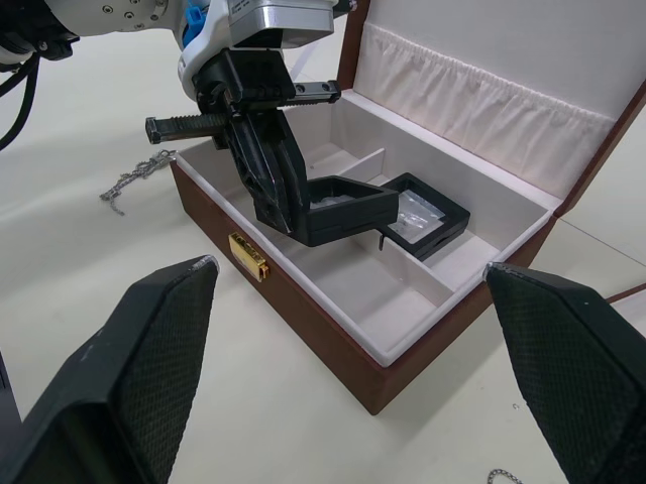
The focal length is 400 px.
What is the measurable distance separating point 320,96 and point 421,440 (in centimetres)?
20.9

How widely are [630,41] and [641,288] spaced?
151 mm

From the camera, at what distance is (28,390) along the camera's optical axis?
0.227 meters

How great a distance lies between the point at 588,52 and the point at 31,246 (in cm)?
41.2

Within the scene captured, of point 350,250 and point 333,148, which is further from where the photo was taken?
point 333,148

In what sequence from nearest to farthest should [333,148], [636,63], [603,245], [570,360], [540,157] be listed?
1. [570,360]
2. [636,63]
3. [540,157]
4. [603,245]
5. [333,148]

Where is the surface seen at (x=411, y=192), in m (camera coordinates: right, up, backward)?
(0.075, 0.042, -0.331)

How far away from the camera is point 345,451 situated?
0.685 feet

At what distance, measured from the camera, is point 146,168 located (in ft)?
1.220

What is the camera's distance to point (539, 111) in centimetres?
26.3

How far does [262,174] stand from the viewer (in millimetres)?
219

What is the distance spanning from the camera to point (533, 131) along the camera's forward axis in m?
0.270

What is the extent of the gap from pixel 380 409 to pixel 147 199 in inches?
10.22

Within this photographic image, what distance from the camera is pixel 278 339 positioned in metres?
0.253

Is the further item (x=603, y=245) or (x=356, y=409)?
(x=603, y=245)

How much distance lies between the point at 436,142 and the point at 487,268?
0.771 ft

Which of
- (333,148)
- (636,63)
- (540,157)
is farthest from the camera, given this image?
(333,148)

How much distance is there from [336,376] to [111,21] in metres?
0.259

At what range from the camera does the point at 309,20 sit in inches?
7.22

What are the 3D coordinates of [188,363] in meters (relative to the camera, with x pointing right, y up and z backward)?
(-0.028, -0.026, -0.083)

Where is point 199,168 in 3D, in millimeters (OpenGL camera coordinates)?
(-97, 58, -312)

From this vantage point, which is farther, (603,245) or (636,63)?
(603,245)

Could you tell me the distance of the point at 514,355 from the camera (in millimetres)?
90
